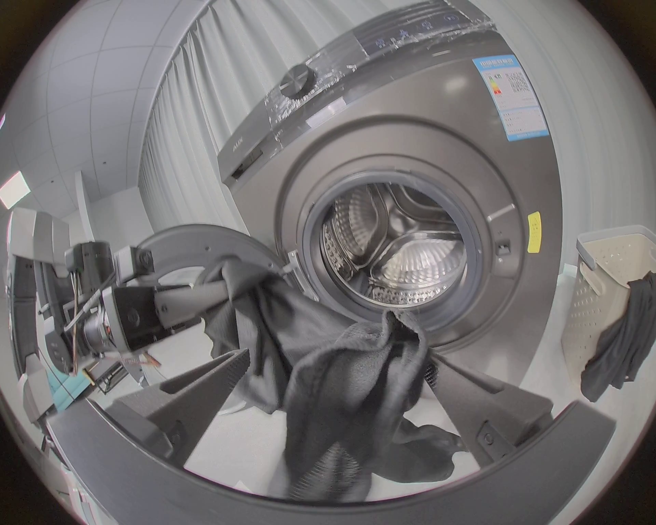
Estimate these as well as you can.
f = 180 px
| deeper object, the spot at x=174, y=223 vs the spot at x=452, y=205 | the spot at x=174, y=223 |
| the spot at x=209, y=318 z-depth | 12.1 centimetres |
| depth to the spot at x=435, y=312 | 30.4 centimetres |
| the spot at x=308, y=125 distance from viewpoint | 23.4 centimetres |
